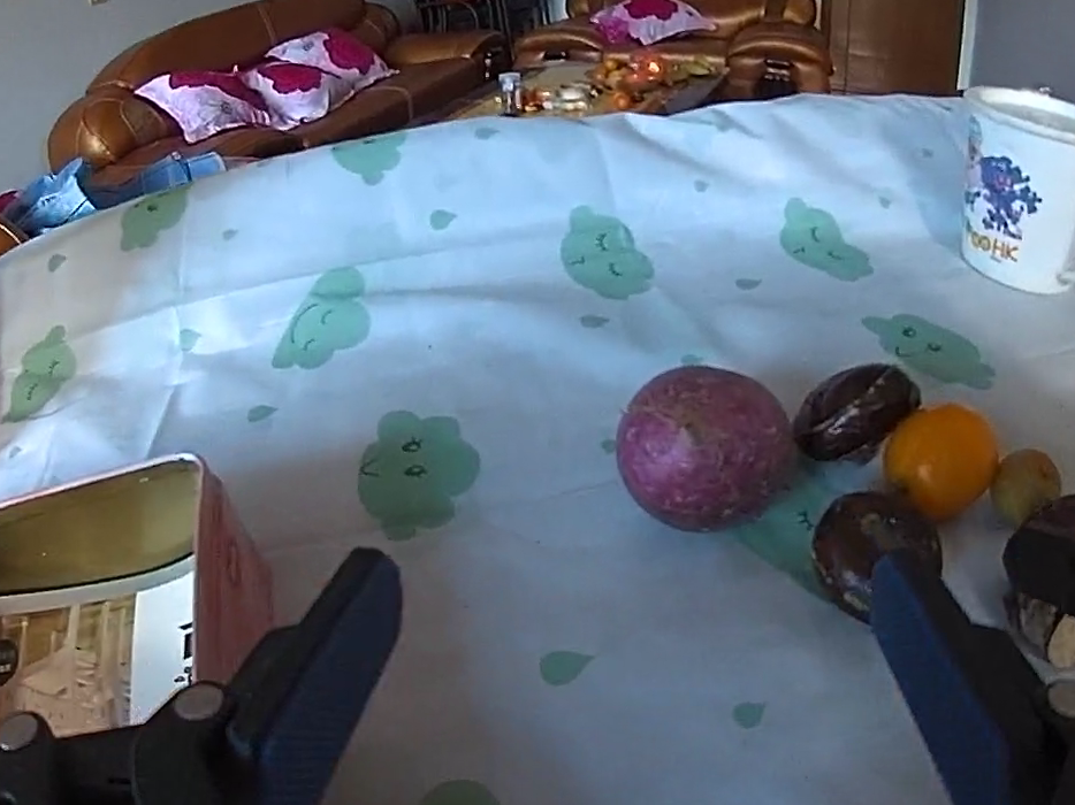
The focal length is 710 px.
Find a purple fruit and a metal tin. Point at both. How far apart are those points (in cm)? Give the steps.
Purple fruit: at (704, 447), depth ~ 18.8 cm
Metal tin: at (43, 539), depth ~ 16.6 cm
Offset across the image ~ 21.6 cm
Depth offset = 18.8 - 16.6 = 2.2 cm
Distance = sqrt(offset across the image**2 + depth offset**2) = sqrt(21.6**2 + 2.2**2) = 21.7 cm
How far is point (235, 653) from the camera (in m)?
0.140
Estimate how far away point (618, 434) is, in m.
0.206
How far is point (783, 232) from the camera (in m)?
0.386
